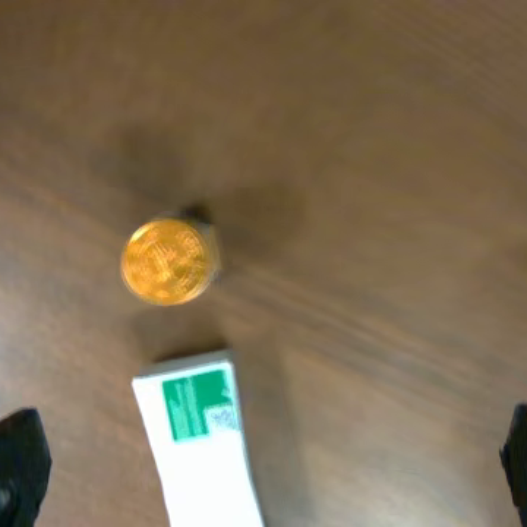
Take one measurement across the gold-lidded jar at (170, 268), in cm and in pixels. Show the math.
Real span ≈ 4.0 cm
Endpoints: (165, 216), (175, 304)
Span in the image = sqrt((175 - 165)^2 + (304 - 216)^2) = 89 px
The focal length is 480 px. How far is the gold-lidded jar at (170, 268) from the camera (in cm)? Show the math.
Distance = focal length * real span / span in the image = 480 * 4.0 / 89 = 21.6 cm
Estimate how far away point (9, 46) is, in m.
0.255
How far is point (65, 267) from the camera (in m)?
0.266
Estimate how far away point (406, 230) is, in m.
0.268
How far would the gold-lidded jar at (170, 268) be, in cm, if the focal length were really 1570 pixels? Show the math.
Distance = focal length * real span / span in the image = 1570 * 4.0 / 89 = 70.6 cm
